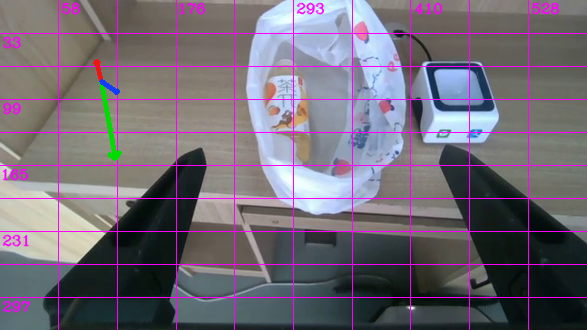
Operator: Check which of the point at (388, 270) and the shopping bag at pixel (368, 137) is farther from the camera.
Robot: Probably the point at (388, 270).
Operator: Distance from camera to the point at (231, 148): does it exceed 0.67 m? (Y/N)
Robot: N.
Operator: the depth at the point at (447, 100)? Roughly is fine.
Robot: 0.43 m.
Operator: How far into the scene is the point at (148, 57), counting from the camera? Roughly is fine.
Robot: The depth is 0.57 m.
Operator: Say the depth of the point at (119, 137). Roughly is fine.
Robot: Approximately 0.47 m.
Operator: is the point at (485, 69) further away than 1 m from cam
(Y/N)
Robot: N.
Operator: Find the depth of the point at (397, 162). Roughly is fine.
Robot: 0.45 m, roughly.
